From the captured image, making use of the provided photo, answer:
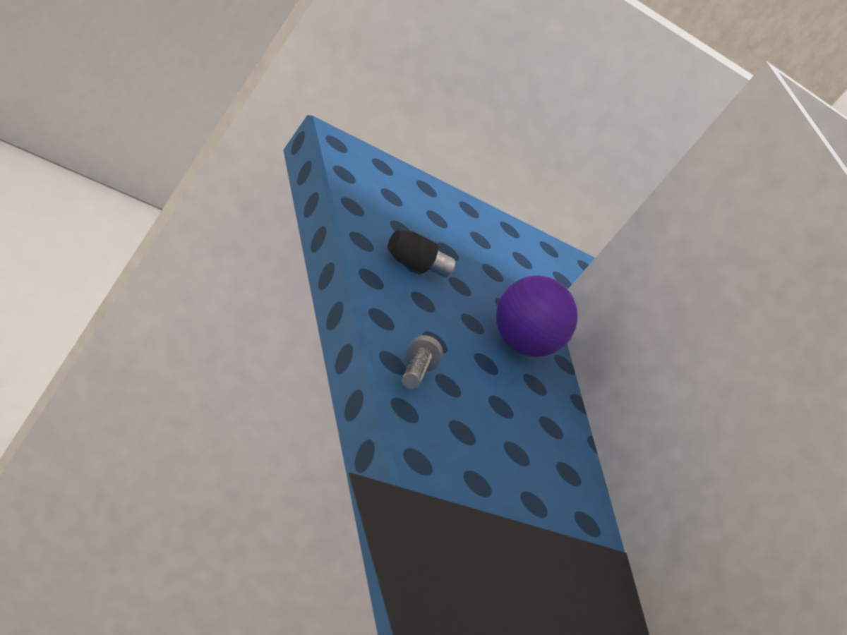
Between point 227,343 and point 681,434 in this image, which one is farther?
point 227,343

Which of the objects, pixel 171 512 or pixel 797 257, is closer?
pixel 797 257

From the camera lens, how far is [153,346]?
872mm

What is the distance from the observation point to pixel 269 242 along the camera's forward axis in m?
0.836

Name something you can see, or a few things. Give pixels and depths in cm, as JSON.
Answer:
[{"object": "ball", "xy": [536, 315], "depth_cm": 61.6}, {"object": "bolt", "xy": [421, 360], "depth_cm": 55.2}]

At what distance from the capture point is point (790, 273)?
1.798 ft

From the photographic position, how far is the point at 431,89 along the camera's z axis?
78.7 cm

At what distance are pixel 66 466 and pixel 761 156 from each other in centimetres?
55.1

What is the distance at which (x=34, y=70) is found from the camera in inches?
64.41

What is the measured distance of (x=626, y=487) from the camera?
57.9 centimetres

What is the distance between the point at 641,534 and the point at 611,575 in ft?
0.090

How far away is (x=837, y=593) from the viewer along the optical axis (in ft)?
1.459

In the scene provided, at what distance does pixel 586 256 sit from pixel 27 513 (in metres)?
0.454

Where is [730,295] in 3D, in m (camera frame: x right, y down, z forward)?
(0.137, -0.010, 0.577)

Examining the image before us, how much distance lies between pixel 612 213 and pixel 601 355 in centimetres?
24.4

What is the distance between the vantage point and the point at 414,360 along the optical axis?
551mm

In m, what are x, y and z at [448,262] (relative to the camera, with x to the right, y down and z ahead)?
(0.012, -0.027, 0.639)

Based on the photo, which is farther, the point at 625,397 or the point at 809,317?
the point at 625,397
